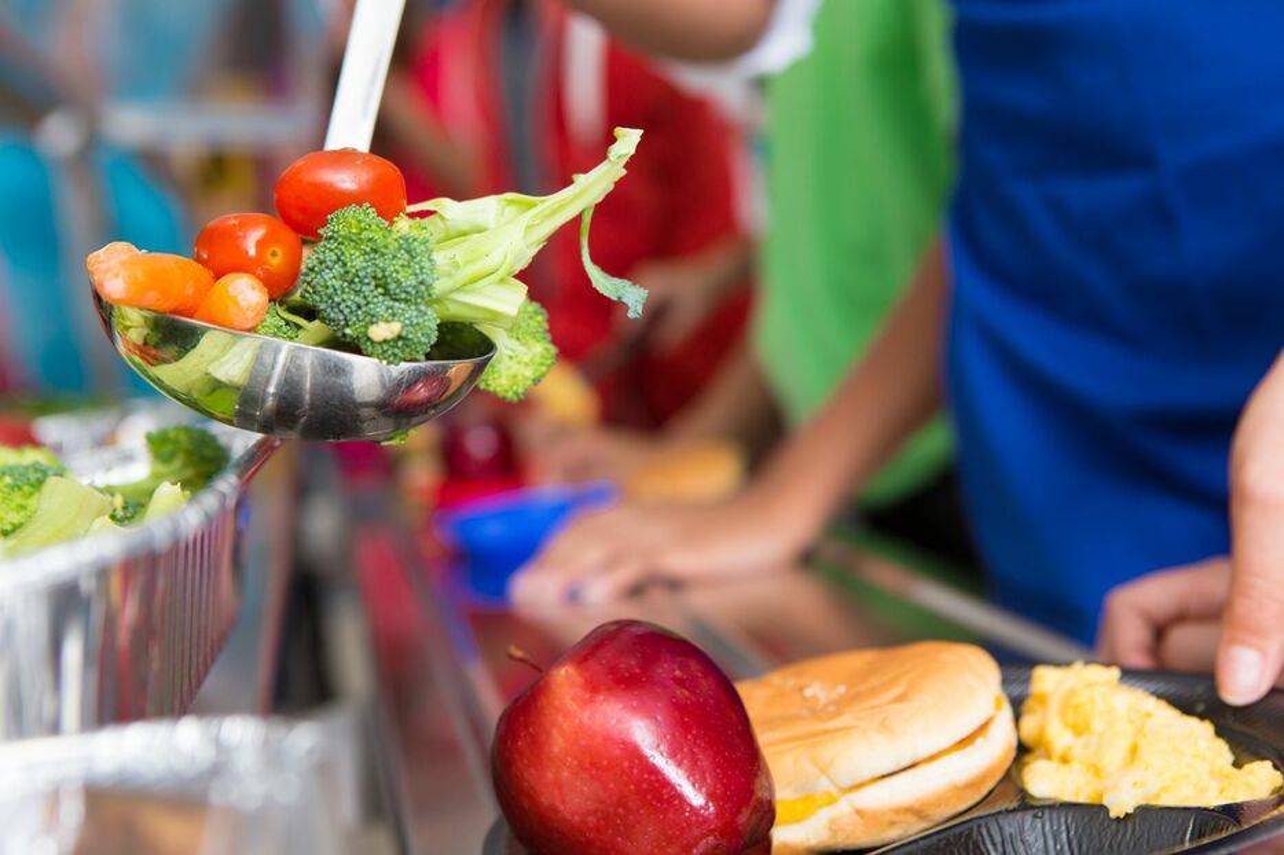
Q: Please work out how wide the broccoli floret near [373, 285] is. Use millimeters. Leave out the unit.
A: 34
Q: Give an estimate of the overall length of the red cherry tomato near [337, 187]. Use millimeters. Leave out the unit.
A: 34
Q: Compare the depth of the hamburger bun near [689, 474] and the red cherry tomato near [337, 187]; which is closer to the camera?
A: red cherry tomato
